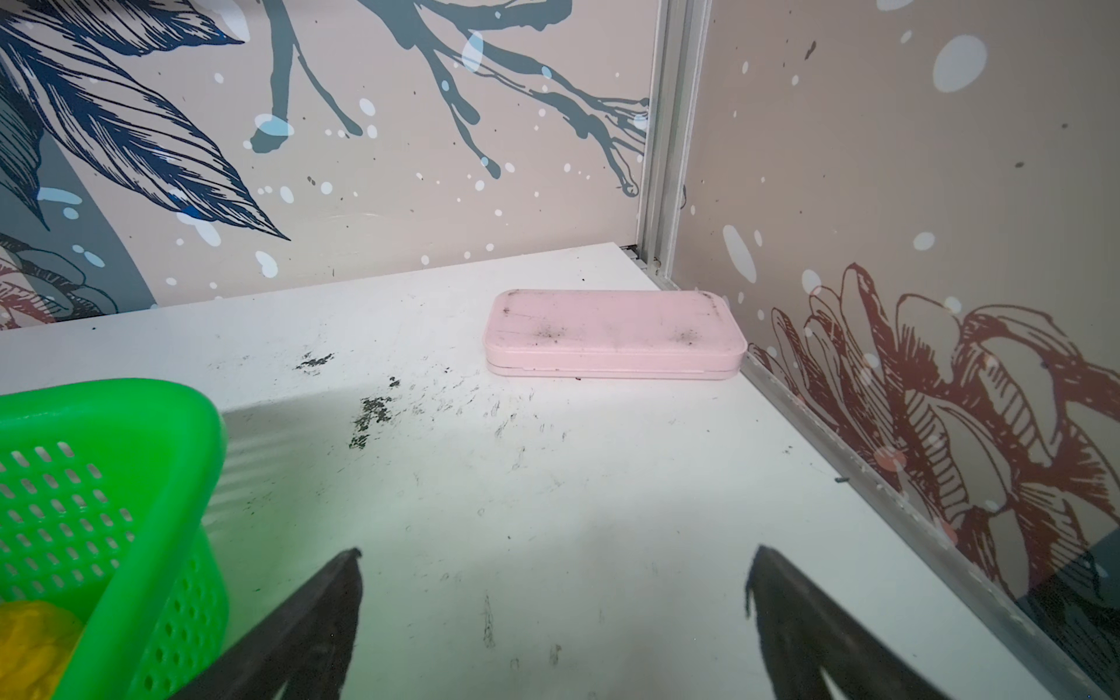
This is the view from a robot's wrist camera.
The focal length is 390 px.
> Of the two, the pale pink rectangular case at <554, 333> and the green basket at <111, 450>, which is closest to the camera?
green basket
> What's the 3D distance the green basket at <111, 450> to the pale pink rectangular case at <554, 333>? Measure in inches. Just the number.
9.3
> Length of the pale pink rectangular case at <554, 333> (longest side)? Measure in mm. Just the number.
200
